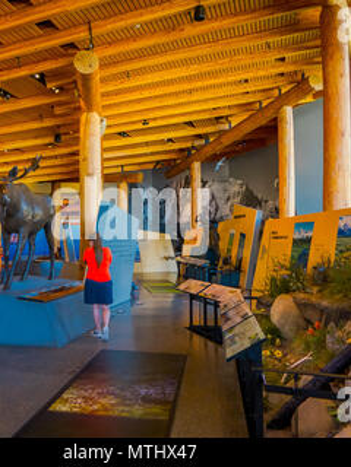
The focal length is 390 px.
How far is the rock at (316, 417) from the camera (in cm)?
246.9
